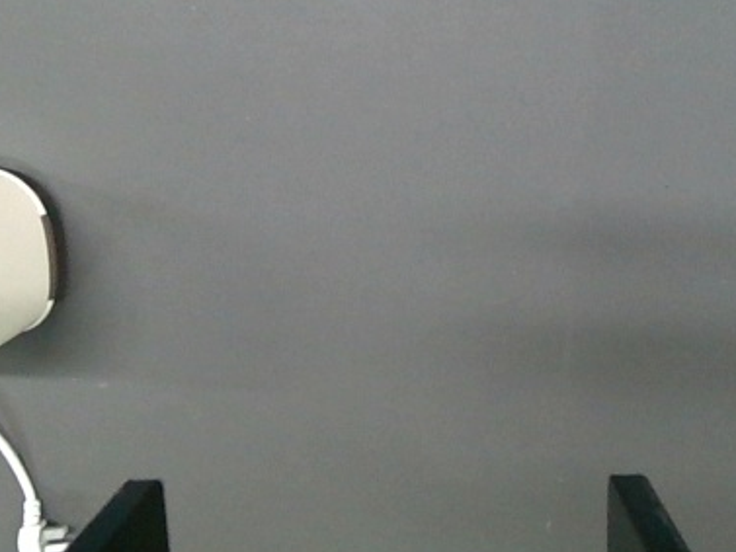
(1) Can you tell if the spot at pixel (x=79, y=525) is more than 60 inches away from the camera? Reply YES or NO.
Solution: NO
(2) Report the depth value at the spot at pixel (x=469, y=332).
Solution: 22.9 inches
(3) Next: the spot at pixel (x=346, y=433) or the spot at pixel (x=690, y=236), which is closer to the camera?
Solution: The spot at pixel (x=690, y=236)
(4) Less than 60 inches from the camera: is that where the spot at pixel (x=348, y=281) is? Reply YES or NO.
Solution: YES
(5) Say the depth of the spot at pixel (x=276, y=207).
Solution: 22.7 inches
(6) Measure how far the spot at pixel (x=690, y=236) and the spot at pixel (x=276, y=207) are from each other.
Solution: 12.0 inches
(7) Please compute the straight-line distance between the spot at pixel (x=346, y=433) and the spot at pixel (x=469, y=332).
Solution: 5.4 inches
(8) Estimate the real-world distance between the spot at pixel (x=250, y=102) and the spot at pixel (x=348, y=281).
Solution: 6.0 inches
